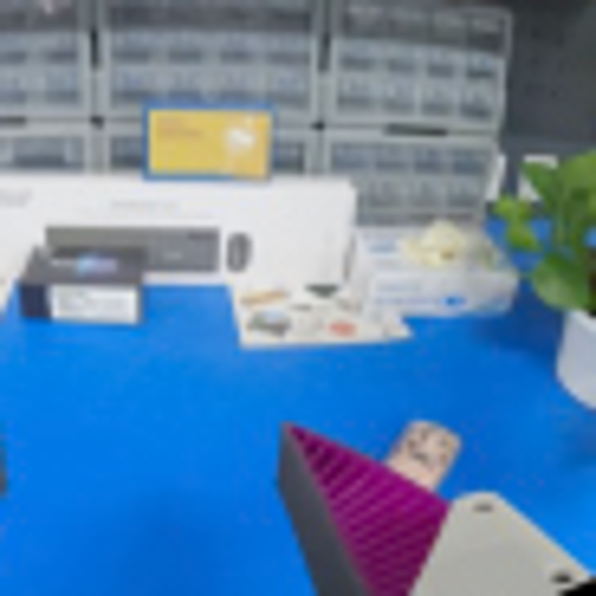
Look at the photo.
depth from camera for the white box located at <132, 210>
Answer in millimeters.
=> Depth: 671 mm.
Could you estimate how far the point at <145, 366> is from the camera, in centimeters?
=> 58.7 cm from the camera.
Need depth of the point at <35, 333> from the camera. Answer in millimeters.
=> Somewhere near 603 mm.
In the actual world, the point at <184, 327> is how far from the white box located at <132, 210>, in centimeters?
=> Best guess: 15.9 cm.
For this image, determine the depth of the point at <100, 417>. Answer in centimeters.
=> The depth is 50.9 cm.
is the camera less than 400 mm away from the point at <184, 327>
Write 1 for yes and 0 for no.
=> 0
